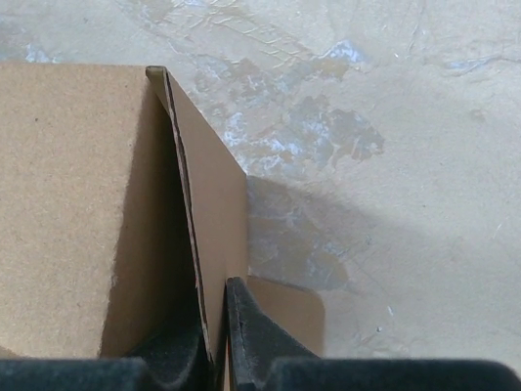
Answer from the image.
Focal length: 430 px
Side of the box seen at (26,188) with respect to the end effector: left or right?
Left.

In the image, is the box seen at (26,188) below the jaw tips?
No.

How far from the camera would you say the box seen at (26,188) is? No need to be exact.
8 centimeters.

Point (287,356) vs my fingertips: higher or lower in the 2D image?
Lower.

